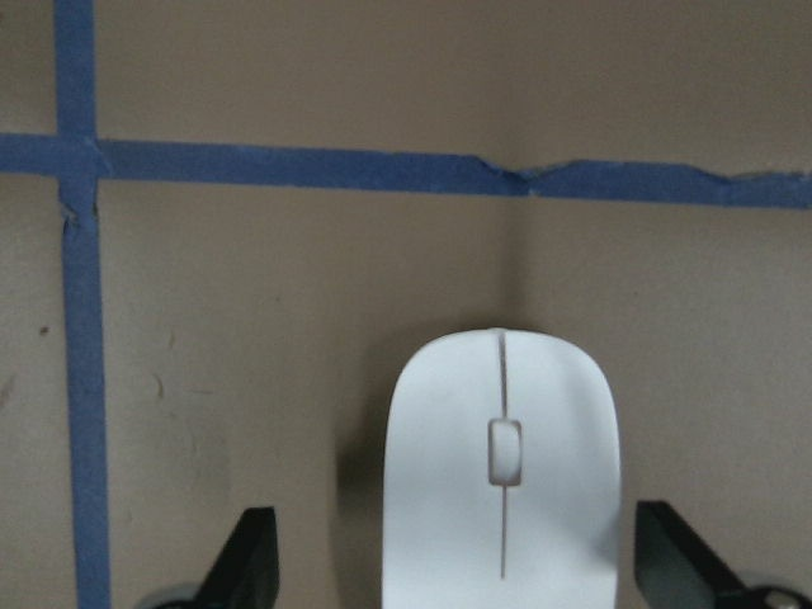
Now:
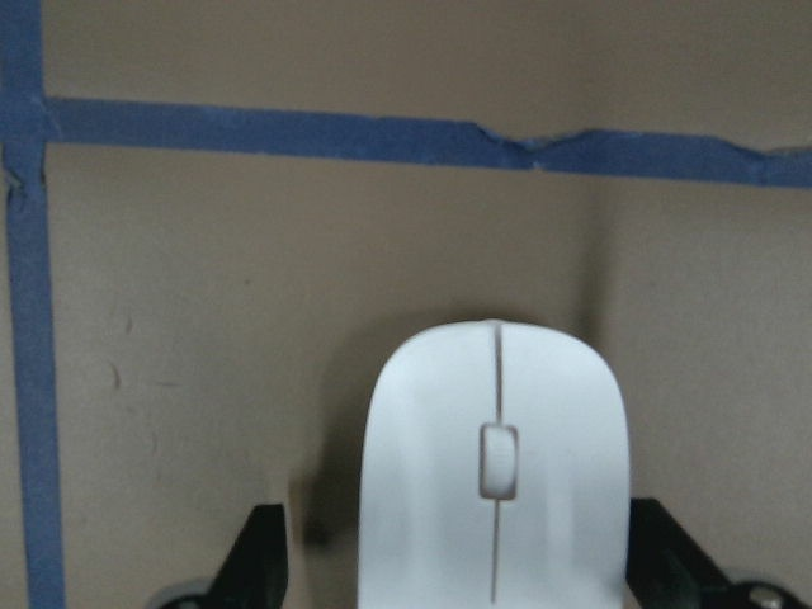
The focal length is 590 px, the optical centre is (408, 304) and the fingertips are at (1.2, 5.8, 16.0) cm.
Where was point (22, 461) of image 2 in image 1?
[73, 465]
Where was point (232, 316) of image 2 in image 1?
[264, 330]
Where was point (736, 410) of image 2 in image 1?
[713, 404]
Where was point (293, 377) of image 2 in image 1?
[319, 382]
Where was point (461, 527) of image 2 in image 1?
[474, 511]
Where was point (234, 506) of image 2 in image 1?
[266, 501]
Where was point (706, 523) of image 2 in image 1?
[691, 508]
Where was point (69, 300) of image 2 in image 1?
[118, 318]
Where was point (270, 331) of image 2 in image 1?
[299, 342]
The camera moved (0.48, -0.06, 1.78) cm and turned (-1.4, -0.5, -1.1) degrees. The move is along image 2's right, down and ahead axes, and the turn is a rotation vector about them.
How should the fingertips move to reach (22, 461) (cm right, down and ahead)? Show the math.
In image 1: (73, 465)
Lens distortion: small
Corrected for the turn = (73, 465) rotated by (1.4, 0.5, 1.1) degrees = (79, 443)
Parallax in x = 79 - 22 = 57 px
Pixels from centre = 79 - 408 = -329 px
Depth = (focal length * move right - pixels from centre * move ahead) / parallax = (590 * 0.48 - (-329) * 1.78) / 57 = (283.2 - (-585.62)) / 57 = 868.82 / 57 = 15.2 cm
Right of the camera = (x - centre x) * depth / focal length = (22 - 408) * 15.2 / 590 = -9.9 cm
Down from the camera = (y - centre y) * depth / focal length = (461 - 304) * 15.2 / 590 = 4.0 cm
From the fingertips = (right, down, depth) - fingertips = (-9.9, 4.0, 15.2) - (1.2, 5.8, 16.0) = (-11.1, -1.8, -0.8) cm
Between the fingers? no
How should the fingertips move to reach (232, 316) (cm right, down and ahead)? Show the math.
In image 1: (264, 330)
Lens distortion: small
Corrected for the turn = (264, 330) rotated by (1.4, 0.5, 1.1) degrees = (269, 313)
Parallax in x = 269 - 232 = 37 px
Pixels from centre = 269 - 408 = -139 px
Depth = (focal length * move right - pixels from centre * move ahead) / parallax = (590 * 0.48 - (-139) * 1.78) / 37 = (283.2 - (-247.42)) / 37 = 530.62 / 37 = 14.3 cm
Right of the camera = (x - centre x) * depth / focal length = (232 - 408) * 14.3 / 590 = -4.3 cm
Down from the camera = (y - centre y) * depth / focal length = (316 - 304) * 14.3 / 590 = 0.3 cm
From the fingertips = (right, down, depth) - fingertips = (-4.3, 0.3, 14.3) - (1.2, 5.8, 16.0) = (-5.5, -5.5, -1.7) cm
Between the fingers? no
